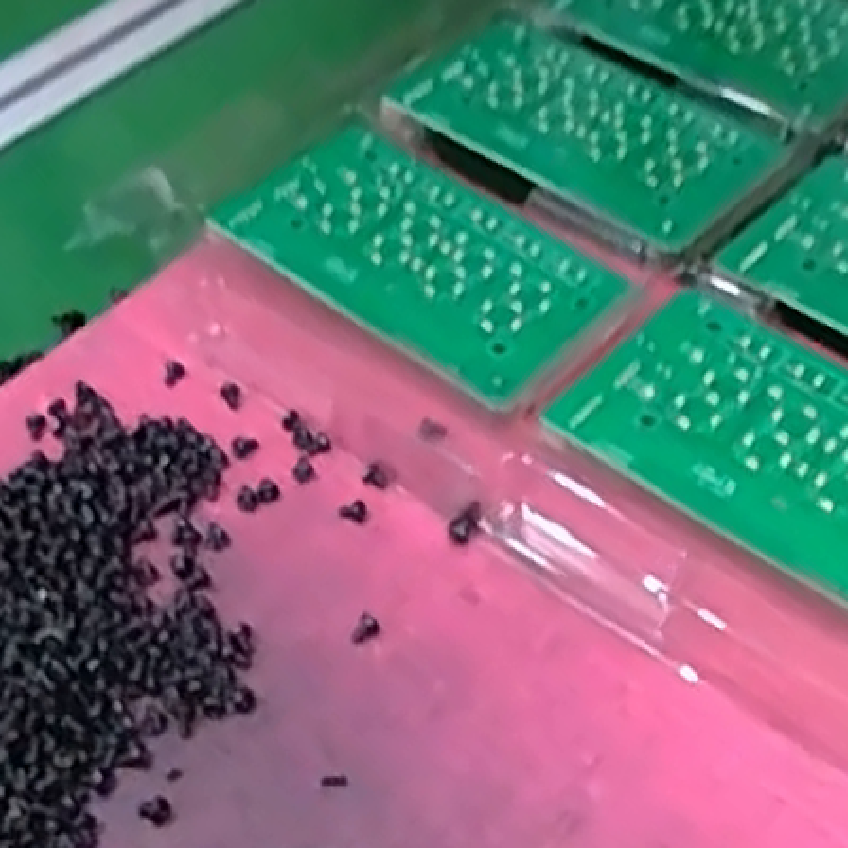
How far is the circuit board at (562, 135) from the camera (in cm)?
41.0
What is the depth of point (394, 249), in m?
0.364
